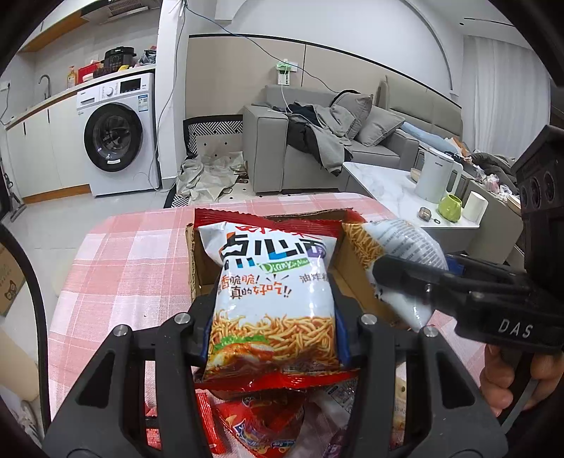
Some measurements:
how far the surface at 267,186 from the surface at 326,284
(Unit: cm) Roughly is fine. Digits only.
162

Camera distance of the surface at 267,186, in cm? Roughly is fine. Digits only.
168

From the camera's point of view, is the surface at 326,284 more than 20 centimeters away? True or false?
False

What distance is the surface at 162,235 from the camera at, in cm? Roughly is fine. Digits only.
41

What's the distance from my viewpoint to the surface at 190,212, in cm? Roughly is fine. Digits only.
49

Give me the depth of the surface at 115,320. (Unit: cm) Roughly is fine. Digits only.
24

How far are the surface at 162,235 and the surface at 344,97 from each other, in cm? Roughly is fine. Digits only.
229

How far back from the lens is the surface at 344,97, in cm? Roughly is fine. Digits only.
197

